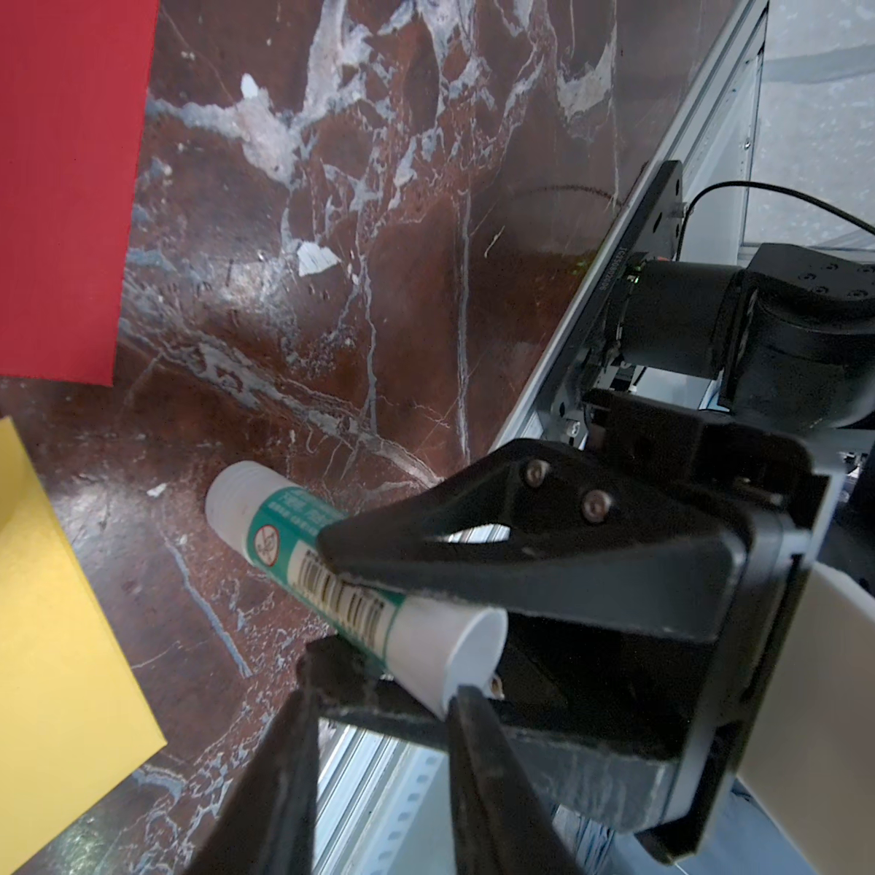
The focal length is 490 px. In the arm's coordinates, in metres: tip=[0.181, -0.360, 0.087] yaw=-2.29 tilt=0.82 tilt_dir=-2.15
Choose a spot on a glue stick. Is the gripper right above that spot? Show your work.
Glue stick: at (275, 531)
Going straight down, the gripper lands at: (374, 704)
Error right in the image ≈ 0.008 m (measured in the arm's xy plane; from this camera angle, the point appears left of the landing spot)
Error up in the image ≈ 0.015 m
Image right, in the arm's axes = (cos(yaw), sin(yaw)) = (cos(-2.29), sin(-2.29)) = (-0.659, -0.752)
Image up, in the arm's axes = (-sin(yaw), cos(yaw)) = (0.752, -0.659)
Move = error right · image right + error up · image up = 0.008 · (-0.659, -0.752) + 0.015 · (0.752, -0.659) = (0.006, -0.016) m
Goal = tip + move = (0.181, -0.360) + (0.006, -0.016) = (0.187, -0.376) m
Distance to move = √(0.006² + (-0.016)²) = 0.017 m
Lined up (within 0.02 m)? 0.017 < 0.02, so yes
